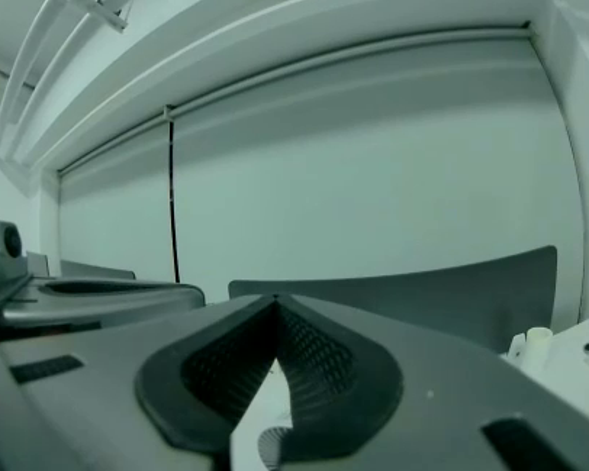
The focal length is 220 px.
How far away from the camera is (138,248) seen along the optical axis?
1077 mm

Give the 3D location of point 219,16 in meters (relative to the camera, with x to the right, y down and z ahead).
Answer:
(-0.301, -0.876, 0.581)

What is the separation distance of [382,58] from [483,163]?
523 millimetres

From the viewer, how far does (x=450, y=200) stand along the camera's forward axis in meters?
0.626

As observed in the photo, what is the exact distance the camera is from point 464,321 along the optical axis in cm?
41.2

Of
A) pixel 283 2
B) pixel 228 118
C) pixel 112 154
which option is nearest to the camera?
pixel 283 2

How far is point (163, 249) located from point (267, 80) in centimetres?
95.2

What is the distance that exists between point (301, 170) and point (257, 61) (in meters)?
0.489

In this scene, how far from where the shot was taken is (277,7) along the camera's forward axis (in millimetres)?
516

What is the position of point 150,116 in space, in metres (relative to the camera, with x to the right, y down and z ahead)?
(-0.816, -0.639, 0.956)

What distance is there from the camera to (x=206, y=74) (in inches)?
28.27

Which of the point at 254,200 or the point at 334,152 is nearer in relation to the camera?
the point at 334,152

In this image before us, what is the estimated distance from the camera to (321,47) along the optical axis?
0.639 metres

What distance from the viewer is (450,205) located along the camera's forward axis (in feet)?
2.060

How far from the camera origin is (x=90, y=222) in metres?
1.254

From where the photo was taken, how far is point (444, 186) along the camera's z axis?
0.627 meters

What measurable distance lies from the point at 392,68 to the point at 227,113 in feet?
2.329

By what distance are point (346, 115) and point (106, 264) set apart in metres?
1.667

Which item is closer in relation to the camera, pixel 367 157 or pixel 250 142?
pixel 367 157

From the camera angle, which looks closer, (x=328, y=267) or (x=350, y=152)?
(x=350, y=152)

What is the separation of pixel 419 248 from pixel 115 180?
5.456 ft

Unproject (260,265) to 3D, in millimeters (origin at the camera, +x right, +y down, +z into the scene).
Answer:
(-131, 120, 850)

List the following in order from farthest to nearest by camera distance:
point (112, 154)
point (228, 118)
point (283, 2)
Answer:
point (112, 154)
point (228, 118)
point (283, 2)
